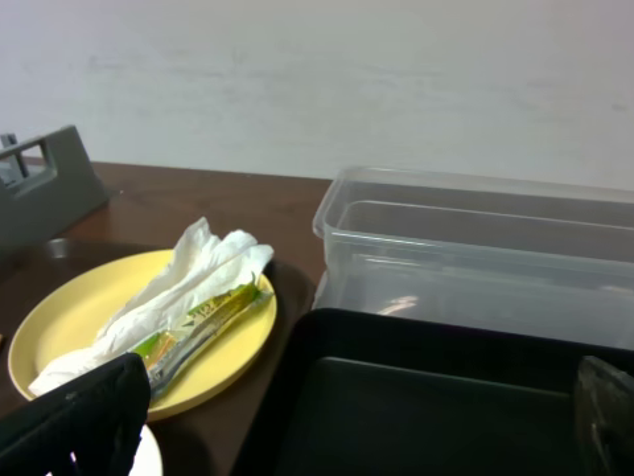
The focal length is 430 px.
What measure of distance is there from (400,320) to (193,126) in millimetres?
458

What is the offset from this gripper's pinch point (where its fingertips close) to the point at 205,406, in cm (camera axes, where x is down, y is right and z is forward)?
(7.7, -8.1, 19.7)

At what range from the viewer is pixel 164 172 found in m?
0.650

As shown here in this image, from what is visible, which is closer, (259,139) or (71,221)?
(71,221)

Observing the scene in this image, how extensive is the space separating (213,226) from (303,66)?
0.238 m

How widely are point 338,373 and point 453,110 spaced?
392 millimetres

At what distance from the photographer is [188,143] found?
25.34 inches

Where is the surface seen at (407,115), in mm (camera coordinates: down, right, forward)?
(-163, 122, 564)

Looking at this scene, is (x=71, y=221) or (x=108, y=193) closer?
(x=71, y=221)

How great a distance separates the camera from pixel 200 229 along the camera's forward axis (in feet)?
1.330

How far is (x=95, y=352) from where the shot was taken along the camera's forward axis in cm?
30.1

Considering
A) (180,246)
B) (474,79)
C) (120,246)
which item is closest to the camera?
(180,246)

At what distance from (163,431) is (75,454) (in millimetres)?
219

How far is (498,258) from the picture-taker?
0.293m

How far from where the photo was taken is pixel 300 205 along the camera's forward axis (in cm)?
55.6

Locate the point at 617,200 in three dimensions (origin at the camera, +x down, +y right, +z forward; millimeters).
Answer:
(-33, 261, 349)

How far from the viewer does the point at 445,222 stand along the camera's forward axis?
0.393 m

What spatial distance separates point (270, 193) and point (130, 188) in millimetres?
191

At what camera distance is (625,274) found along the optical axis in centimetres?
31.1

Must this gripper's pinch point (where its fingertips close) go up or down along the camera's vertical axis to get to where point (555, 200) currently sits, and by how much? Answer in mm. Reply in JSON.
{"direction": "up", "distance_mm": 68}

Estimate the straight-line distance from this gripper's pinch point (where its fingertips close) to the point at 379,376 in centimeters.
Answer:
22.9

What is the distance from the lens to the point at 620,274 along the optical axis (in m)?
0.311

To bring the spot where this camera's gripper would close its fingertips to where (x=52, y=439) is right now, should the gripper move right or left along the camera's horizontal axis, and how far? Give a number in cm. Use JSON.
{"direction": "left", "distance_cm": 5.0}

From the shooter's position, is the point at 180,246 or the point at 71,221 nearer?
the point at 180,246

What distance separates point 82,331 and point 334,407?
208 millimetres

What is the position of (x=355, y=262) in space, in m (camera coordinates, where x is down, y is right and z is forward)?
(0.017, 0.028, 0.302)

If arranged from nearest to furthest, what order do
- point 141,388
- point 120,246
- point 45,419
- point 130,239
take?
point 45,419, point 141,388, point 120,246, point 130,239
